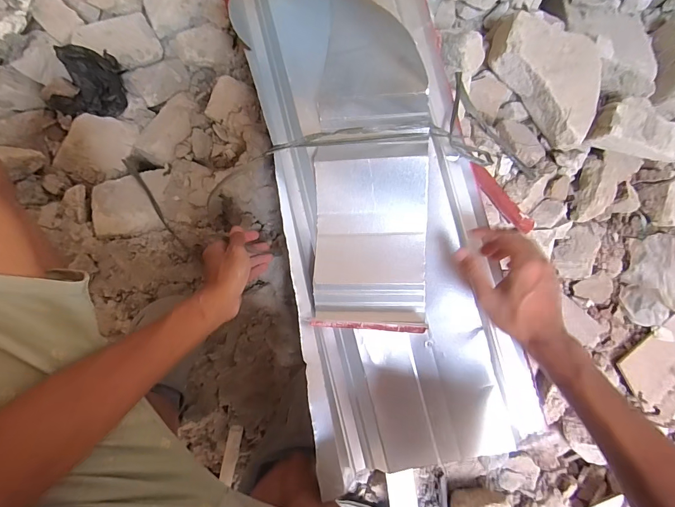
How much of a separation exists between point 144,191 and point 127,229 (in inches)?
2.87

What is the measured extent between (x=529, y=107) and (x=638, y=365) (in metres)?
0.607

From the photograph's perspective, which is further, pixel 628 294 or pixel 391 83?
pixel 628 294

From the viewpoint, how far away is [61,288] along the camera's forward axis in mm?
325

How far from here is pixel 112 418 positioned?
12.72 inches

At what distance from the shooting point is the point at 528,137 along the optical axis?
739mm

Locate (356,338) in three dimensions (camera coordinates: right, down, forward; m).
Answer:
(0.028, 0.126, 0.520)

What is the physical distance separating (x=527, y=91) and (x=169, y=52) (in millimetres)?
736

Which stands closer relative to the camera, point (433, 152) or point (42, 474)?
point (42, 474)

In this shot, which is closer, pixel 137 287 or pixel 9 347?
pixel 9 347

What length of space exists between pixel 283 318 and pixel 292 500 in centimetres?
26.9

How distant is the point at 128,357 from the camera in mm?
340

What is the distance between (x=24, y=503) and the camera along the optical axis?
0.261 meters

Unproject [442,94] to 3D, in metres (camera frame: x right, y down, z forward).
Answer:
(0.159, -0.241, 0.524)

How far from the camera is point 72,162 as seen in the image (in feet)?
2.093

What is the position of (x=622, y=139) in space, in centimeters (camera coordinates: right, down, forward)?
(56.3, -22.6, 68.2)

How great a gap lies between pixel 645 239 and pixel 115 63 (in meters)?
1.146

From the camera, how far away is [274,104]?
0.570m

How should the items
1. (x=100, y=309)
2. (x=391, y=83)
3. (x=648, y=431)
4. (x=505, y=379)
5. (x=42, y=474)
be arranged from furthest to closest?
(x=100, y=309)
(x=505, y=379)
(x=391, y=83)
(x=648, y=431)
(x=42, y=474)

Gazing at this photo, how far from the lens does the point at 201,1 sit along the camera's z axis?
2.101 ft

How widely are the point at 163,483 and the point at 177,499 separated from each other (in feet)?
0.075

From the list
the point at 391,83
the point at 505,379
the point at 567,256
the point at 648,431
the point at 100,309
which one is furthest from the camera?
the point at 567,256

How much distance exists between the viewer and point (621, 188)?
2.476ft
